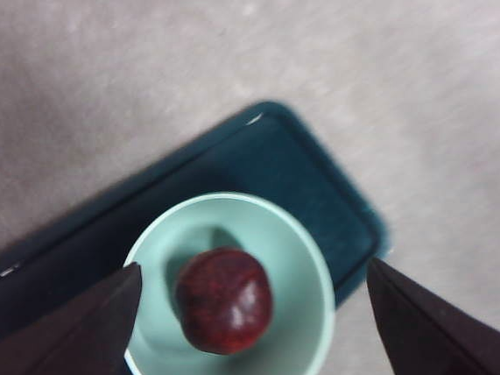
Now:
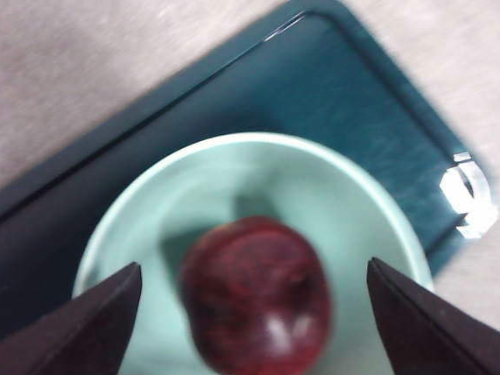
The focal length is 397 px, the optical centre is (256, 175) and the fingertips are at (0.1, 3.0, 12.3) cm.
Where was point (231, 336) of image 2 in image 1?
[208, 315]
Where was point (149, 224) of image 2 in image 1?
[156, 251]
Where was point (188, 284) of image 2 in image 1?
[183, 286]
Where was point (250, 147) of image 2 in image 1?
[226, 202]
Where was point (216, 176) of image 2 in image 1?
[201, 221]
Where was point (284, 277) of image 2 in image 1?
[242, 280]
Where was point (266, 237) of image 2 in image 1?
[233, 257]
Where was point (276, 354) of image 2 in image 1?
[236, 326]
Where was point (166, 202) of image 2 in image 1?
[168, 237]
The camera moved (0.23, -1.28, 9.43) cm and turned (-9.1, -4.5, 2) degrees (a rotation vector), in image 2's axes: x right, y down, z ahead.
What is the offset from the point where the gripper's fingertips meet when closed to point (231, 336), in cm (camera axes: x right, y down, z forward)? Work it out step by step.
Match in image 1: (208, 315)
Lens distortion: small
With the camera's turn undone = (208, 315) rotated by (9.1, 4.5, -2) degrees = (244, 248)
Shift in y = 248 - 336 = -88 px
Pixels from centre = 248 - 175 = 73 px
Depth = (focal length * move down - pixels from centre * move ahead) / shift = (397 * (-1.28) - 73 * 9.43) / (-88) = (-508.16 - 688.39) / (-88) = -1196.55 / (-88) = 13.6 cm
Right of the camera = (x - centre x) * depth / focal length = (231 - 256) * 13.6 / 397 = -0.9 cm
Down from the camera = (y - centre y) * depth / focal length = (336 - 175) * 13.6 / 397 = 5.5 cm
From the fingertips = (right, down, depth) - fingertips = (-0.9, 5.5, 13.6) - (0.1, 3.0, 12.3) = (-1.0, 2.5, 1.3) cm
Is that point where the fingertips would close? no
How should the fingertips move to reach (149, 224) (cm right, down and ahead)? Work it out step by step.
Match in image 1: (156, 251)
Lens distortion: small
With the camera's turn undone = (156, 251) rotated by (9.1, 4.5, -2) degrees = (192, 189)
Shift in x = 192 - 149 = 43 px
Pixels from centre = 192 - 256 = -64 px
Depth = (focal length * move right - pixels from centre * move ahead) / shift = (397 * 0.23 - (-64) * 9.43) / 43 = (91.31 - (-603.52)) / 43 = 694.83 / 43 = 16.2 cm
Right of the camera = (x - centre x) * depth / focal length = (149 - 256) * 16.2 / 397 = -4.4 cm
Down from the camera = (y - centre y) * depth / focal length = (224 - 175) * 16.2 / 397 = 2.0 cm
From the fingertips = (right, down, depth) - fingertips = (-4.4, 2.0, 16.2) - (0.1, 3.0, 12.3) = (-4.5, -1.0, 3.9) cm
Is that point where the fingertips would close? no
